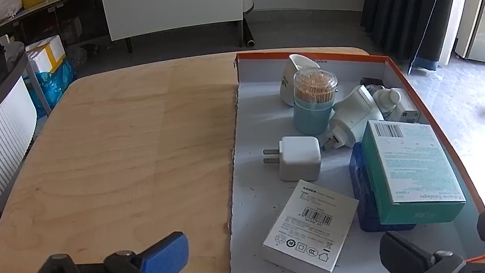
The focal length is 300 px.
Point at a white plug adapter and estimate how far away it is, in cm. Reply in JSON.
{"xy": [298, 157], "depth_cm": 27.9}
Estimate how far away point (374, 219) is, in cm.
24.4
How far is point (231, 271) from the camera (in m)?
0.23
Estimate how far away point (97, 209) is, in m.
0.26
